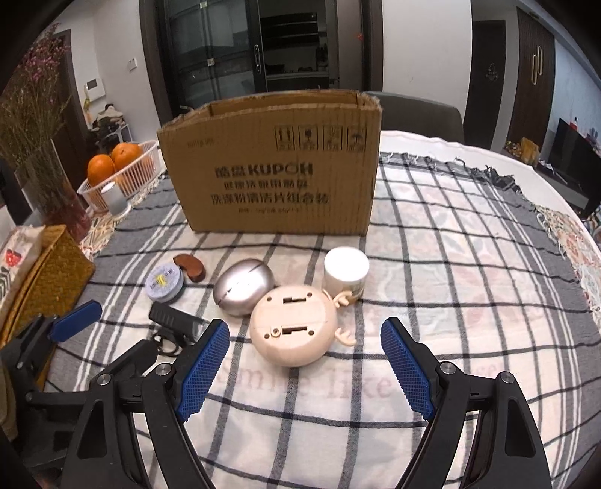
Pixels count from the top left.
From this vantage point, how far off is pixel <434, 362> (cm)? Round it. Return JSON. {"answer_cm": 7}
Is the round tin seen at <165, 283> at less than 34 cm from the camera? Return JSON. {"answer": true}
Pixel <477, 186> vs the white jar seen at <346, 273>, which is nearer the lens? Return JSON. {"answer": "white jar seen at <346, 273>"}
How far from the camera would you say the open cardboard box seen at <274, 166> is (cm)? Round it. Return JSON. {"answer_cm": 21}
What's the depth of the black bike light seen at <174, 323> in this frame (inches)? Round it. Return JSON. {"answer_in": 7}
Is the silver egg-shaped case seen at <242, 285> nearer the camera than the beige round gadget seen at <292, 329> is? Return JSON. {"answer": false}
